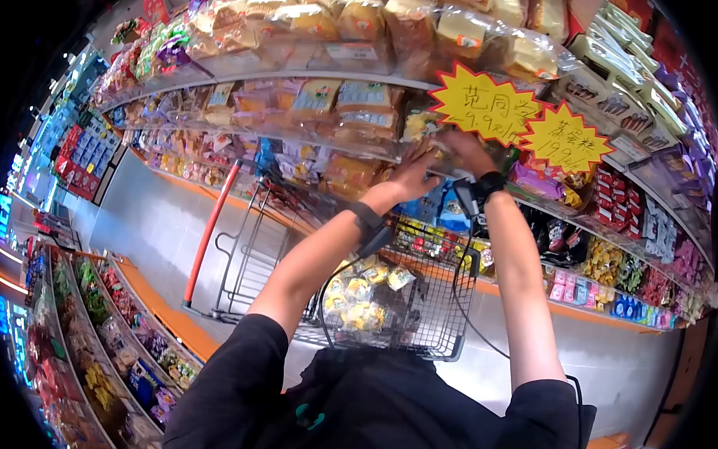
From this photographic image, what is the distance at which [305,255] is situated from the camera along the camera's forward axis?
0.335 metres

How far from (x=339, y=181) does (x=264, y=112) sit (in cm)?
32.6

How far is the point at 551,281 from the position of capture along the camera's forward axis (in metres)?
0.807

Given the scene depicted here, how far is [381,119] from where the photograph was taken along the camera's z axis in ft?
1.532

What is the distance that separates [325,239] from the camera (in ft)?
1.169

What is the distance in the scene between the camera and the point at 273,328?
247 millimetres

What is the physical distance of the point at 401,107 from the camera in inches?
18.80

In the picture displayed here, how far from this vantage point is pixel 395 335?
4.474 ft

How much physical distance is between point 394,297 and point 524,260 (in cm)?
133.3

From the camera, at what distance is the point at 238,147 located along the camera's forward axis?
38.89 inches

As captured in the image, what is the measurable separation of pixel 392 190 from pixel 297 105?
30.6cm

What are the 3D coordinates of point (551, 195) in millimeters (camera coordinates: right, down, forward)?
(431, -67, 418)

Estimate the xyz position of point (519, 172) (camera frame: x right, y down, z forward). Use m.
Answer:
(0.344, -0.111, 0.432)

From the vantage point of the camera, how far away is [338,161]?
0.767 m

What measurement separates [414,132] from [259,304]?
1.447 ft

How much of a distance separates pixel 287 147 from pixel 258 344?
0.813 meters

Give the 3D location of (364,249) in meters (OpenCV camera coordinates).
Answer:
(0.010, 0.042, 0.411)
